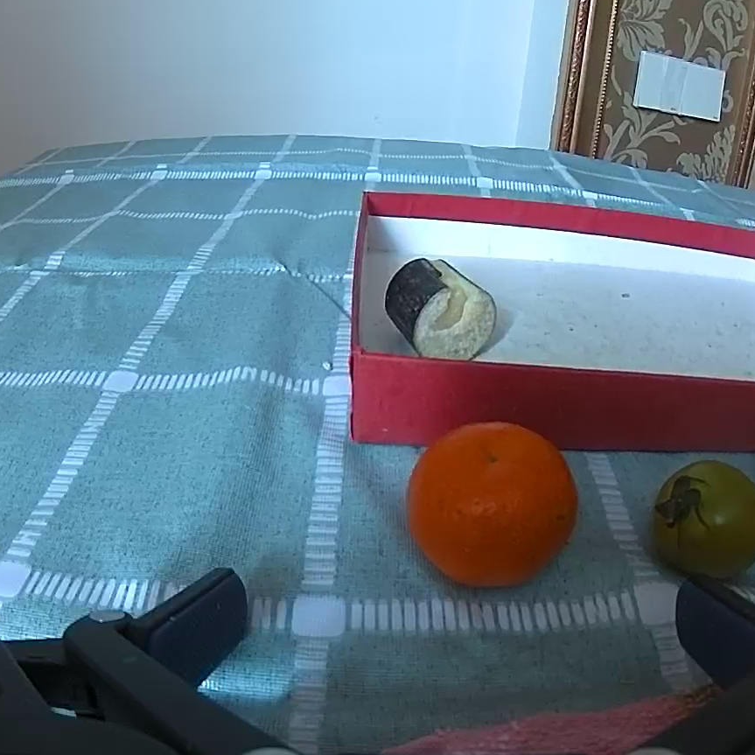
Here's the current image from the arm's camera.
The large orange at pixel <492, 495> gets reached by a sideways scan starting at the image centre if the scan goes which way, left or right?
right
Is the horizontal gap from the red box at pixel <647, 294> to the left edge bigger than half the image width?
yes
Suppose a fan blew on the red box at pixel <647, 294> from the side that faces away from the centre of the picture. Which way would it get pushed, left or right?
left
